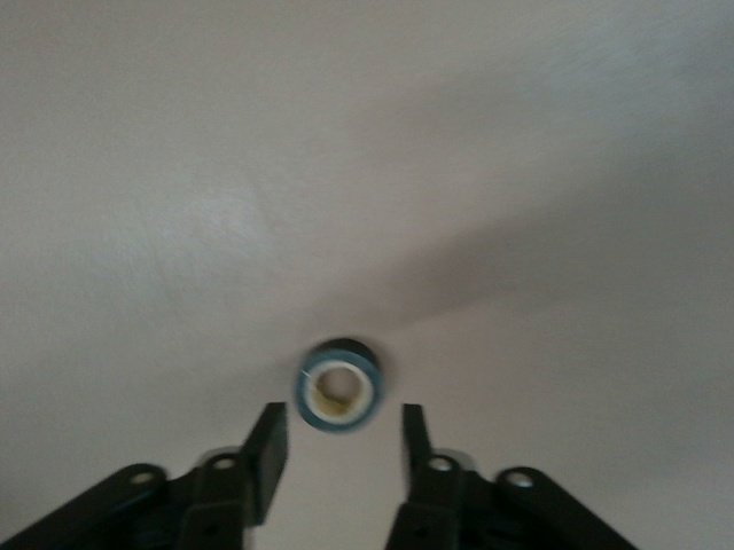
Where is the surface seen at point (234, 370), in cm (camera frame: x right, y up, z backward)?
(-8.3, -5.6, -27.1)

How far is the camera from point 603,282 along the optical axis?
0.248 meters

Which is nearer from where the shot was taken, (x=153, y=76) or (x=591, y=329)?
(x=153, y=76)

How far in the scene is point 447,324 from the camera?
0.847 feet

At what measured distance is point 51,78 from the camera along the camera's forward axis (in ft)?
0.767

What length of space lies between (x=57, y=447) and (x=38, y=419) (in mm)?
22

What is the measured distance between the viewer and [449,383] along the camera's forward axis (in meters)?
0.267

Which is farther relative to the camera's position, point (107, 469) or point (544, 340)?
point (107, 469)

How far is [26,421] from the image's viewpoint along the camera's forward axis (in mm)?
285

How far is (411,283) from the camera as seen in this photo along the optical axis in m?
0.253

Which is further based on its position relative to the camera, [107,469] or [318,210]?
[107,469]

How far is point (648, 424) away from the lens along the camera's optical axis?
0.879 ft

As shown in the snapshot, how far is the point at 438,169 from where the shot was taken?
0.237 m

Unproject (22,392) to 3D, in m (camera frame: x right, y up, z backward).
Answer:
(-0.222, -0.072, -0.281)

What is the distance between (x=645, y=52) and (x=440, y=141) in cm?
10.8

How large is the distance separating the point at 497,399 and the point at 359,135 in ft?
0.568

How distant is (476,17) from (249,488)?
0.747ft

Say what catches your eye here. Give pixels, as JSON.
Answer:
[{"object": "dark tape ring", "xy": [338, 384]}]
